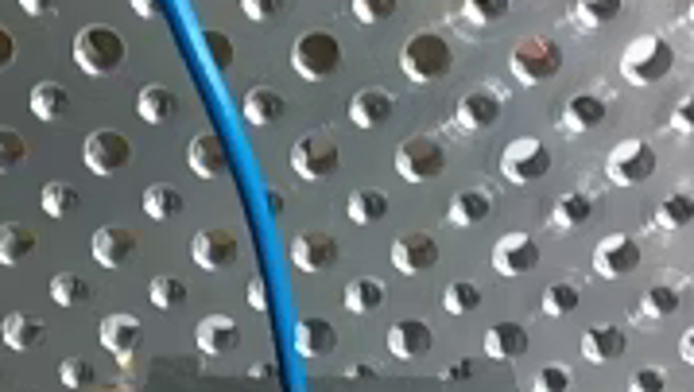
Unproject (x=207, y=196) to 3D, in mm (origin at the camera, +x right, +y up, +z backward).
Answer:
(-27, 0, -227)

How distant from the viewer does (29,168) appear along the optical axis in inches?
8.82

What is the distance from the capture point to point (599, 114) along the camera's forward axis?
0.729 feet

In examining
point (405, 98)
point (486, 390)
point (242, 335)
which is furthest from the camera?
point (242, 335)

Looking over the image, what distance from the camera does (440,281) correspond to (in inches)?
9.28

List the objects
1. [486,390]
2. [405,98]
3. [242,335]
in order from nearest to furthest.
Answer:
1. [486,390]
2. [405,98]
3. [242,335]

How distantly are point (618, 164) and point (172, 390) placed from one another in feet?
0.439

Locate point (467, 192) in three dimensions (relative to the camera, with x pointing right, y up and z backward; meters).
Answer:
(0.024, 0.001, -0.230)

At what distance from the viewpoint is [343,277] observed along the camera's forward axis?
0.771 ft

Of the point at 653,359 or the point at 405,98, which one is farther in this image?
the point at 653,359

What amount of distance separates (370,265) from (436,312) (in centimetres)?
1.7

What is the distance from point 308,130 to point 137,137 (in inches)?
1.28

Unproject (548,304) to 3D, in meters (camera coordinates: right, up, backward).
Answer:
(0.041, -0.022, -0.240)

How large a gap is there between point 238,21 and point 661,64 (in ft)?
0.257

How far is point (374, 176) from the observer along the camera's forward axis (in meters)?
0.226

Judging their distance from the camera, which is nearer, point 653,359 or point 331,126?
point 331,126

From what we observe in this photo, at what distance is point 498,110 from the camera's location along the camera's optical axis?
22.1 centimetres

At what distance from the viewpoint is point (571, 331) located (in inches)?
9.47

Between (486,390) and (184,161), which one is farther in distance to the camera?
(184,161)

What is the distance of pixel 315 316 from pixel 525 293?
0.043 m

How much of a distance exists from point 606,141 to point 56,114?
104 mm

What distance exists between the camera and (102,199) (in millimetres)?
227

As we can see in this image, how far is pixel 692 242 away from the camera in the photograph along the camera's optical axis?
0.232 m
